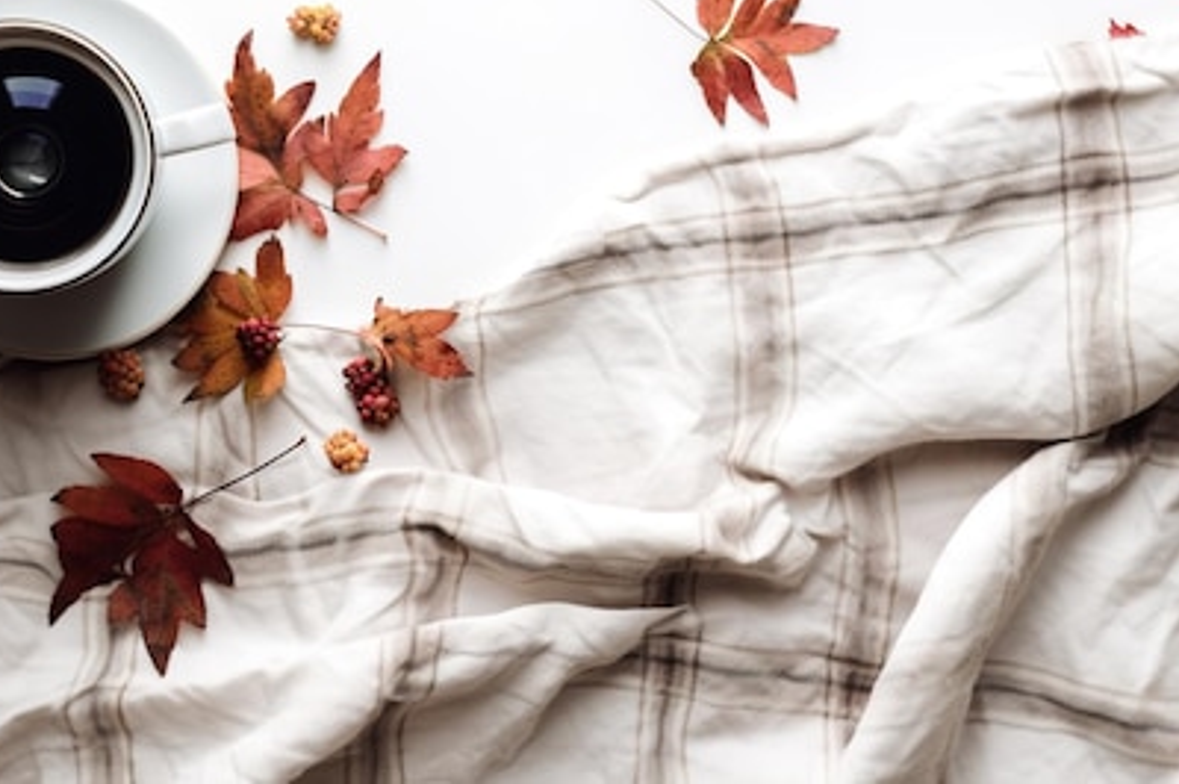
Does the red autumn leaf seen at x=137, y=552 stretch wider than 3 cm?
Yes
i need the depth for the red autumn leaf seen at x=137, y=552
I'd estimate 109.7 cm.
